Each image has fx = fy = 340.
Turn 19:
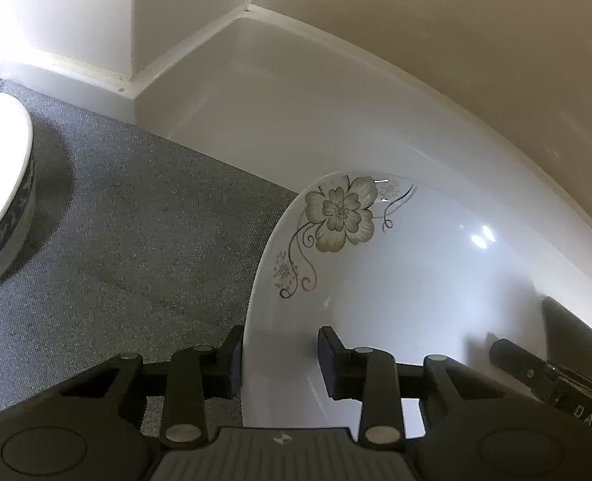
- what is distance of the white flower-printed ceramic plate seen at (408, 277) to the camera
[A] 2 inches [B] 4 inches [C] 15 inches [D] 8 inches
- D
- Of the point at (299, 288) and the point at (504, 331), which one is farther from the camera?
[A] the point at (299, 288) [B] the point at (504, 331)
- B
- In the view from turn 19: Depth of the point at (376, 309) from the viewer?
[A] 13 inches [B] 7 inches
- B
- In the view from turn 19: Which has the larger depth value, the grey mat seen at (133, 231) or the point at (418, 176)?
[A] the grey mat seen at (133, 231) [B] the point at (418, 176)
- B
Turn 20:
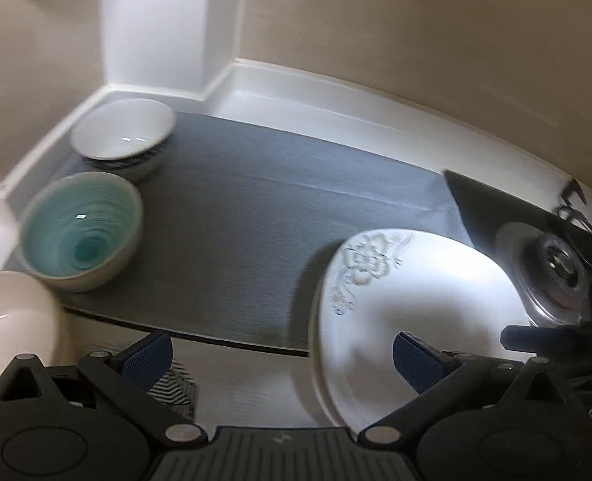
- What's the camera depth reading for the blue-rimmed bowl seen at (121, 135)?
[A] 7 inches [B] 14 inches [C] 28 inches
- B
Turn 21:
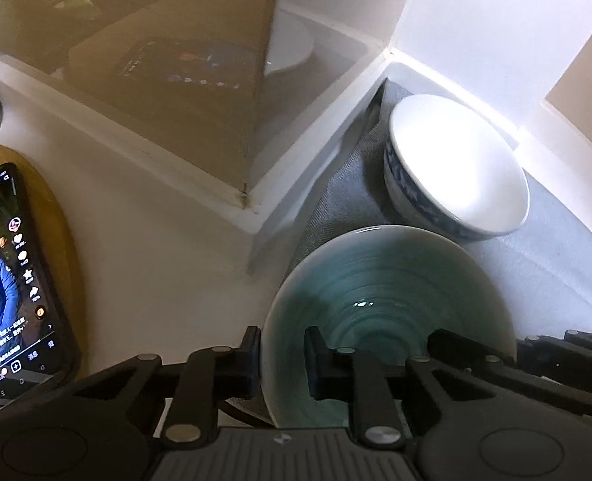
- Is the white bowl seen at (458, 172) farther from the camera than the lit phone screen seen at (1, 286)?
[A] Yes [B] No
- A
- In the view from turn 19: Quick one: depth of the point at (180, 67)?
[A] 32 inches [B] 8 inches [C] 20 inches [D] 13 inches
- B
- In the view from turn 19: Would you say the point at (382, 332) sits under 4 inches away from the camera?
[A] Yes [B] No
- B
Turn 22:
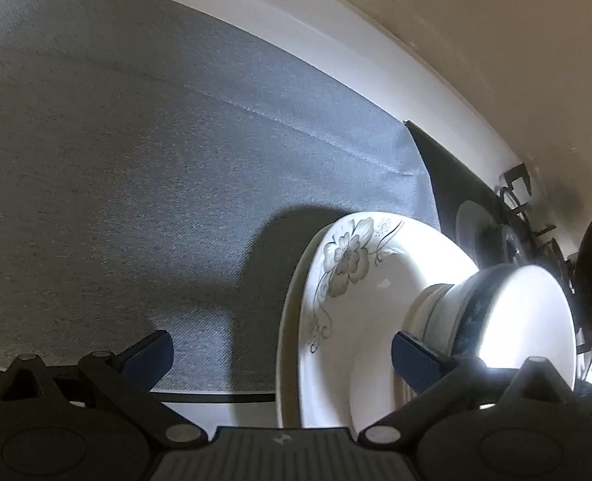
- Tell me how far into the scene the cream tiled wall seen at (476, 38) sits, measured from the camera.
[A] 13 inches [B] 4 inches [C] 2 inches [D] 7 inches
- A
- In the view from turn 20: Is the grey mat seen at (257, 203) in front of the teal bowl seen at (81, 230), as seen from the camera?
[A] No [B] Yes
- A
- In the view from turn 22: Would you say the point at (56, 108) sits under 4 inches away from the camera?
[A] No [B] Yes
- A
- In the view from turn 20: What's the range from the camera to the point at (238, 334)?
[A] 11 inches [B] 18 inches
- A
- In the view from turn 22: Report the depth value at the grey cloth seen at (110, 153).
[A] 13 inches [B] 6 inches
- B
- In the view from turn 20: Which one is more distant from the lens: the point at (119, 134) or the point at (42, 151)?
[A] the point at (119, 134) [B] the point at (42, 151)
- A
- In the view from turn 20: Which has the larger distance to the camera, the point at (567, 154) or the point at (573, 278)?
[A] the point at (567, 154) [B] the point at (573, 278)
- A
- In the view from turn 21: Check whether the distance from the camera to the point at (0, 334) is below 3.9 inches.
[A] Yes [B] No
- B
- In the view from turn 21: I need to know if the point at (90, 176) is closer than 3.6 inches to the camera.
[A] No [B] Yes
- A
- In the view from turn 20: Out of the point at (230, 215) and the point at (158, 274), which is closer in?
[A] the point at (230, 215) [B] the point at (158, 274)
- B
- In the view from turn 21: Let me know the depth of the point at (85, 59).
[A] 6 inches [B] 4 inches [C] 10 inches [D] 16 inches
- A
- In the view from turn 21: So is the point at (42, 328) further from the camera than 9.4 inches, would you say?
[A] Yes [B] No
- B
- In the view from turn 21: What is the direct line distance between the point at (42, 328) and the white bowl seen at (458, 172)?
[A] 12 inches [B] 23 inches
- A
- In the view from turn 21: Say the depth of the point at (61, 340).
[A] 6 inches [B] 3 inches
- A
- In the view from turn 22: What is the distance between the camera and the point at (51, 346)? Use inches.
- 5 inches.
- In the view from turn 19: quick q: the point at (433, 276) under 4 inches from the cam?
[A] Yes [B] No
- B
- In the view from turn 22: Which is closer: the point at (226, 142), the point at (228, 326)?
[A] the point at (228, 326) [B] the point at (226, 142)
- A
